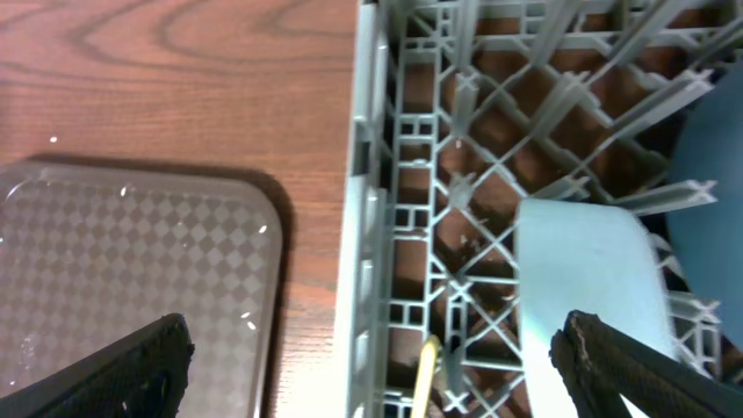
**Question:** what move, relative to the hand itself, reaches the large grey plastic dishwasher rack at [439, 36]
(1) right by 51 millimetres, up by 71 millimetres and forward by 233 millimetres
(2) right by 51 millimetres, down by 71 millimetres and forward by 233 millimetres
(3) left by 51 millimetres, down by 71 millimetres and forward by 233 millimetres
(4) left by 51 millimetres, up by 71 millimetres and forward by 233 millimetres
**Answer:** 1

